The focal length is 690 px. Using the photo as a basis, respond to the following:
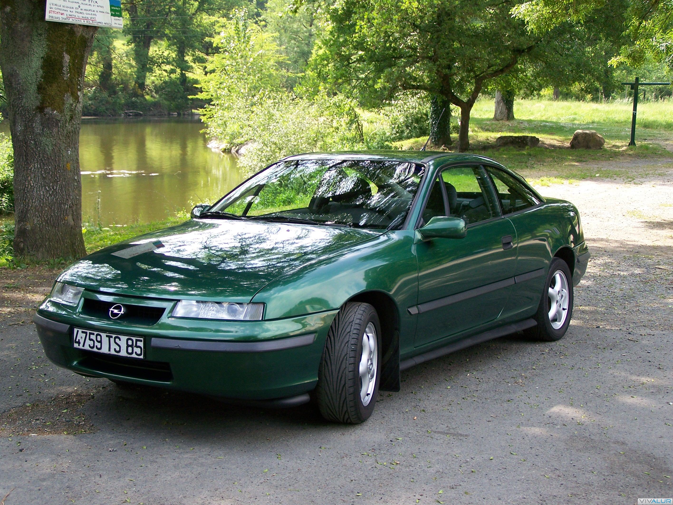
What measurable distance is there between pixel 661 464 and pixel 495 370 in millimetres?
1639

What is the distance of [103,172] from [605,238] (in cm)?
2183

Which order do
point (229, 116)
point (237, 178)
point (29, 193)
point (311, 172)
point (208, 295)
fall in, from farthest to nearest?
point (229, 116) → point (237, 178) → point (29, 193) → point (311, 172) → point (208, 295)

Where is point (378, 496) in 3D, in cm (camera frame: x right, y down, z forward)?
(19, 110, 310)

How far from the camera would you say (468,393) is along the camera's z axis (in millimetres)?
4559

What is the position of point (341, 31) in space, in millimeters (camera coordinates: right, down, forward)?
(156, -7458, 23203)

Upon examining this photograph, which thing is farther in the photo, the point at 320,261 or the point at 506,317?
the point at 506,317

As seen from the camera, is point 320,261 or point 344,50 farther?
point 344,50

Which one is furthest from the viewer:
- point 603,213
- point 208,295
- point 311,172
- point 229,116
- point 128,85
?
point 128,85

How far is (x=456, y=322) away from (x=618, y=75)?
44.5 metres

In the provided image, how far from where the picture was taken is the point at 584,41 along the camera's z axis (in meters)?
23.1

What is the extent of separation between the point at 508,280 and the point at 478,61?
711 inches

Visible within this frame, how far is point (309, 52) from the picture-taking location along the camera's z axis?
260 feet

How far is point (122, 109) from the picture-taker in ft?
226

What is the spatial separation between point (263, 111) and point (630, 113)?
76.0 ft

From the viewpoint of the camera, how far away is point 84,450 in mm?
3484

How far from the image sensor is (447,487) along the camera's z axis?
321 cm

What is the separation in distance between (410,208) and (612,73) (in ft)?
72.0

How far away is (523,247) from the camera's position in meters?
5.32

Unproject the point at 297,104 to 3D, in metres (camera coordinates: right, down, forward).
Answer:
(-1.44, -5.53, 25.70)

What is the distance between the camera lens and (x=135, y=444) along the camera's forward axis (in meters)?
3.57

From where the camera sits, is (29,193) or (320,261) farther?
(29,193)

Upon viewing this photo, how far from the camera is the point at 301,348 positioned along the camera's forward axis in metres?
3.51
